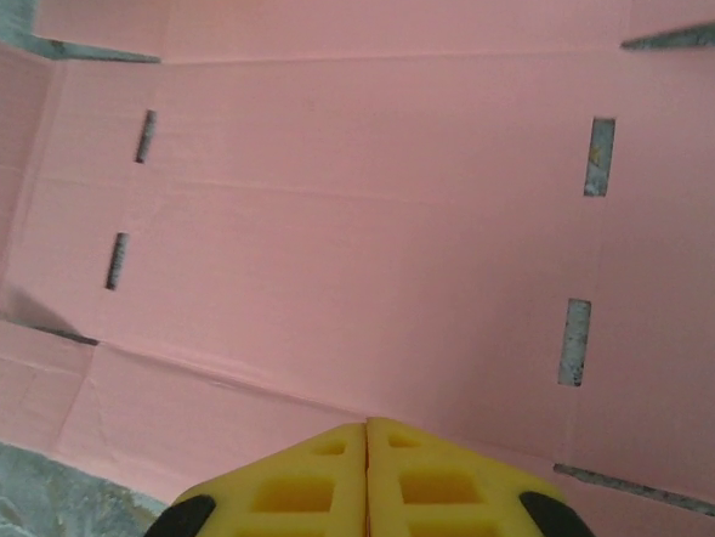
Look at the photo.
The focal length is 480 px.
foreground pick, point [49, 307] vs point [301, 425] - point [301, 425]
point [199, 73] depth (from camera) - 17 cm
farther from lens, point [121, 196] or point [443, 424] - point [121, 196]
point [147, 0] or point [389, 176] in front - point [389, 176]
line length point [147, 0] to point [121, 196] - 8 cm
